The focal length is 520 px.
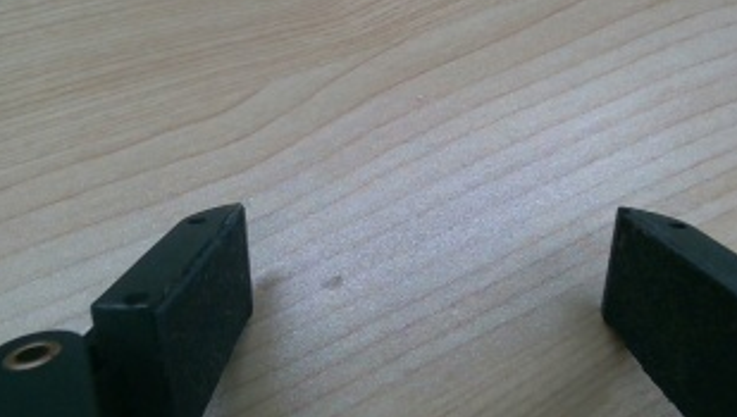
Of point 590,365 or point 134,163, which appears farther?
point 134,163

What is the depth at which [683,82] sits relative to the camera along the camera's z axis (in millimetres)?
140

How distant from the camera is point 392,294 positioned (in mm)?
112

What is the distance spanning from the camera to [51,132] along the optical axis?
13.3 centimetres

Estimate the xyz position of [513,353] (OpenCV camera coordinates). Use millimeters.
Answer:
(30, 30, 105)

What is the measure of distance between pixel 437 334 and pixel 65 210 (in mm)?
90

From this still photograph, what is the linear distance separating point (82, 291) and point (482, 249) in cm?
8.9

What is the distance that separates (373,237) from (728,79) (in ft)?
0.361

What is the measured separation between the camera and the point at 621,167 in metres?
0.126

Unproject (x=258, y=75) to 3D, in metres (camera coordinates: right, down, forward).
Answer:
(-0.030, -0.036, 0.141)

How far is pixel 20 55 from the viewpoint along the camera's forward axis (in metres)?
0.146

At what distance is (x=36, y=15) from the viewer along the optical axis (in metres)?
0.153

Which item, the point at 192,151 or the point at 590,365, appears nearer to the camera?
the point at 590,365

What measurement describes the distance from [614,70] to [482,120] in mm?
43

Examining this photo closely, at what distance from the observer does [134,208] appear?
0.400ft

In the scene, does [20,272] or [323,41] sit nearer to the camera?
[20,272]

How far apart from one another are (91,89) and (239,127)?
0.043 meters

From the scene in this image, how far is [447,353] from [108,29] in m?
0.131

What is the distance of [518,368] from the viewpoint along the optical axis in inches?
4.09

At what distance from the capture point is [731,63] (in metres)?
0.143

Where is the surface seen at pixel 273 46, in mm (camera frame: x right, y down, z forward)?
(-27, -46, 146)
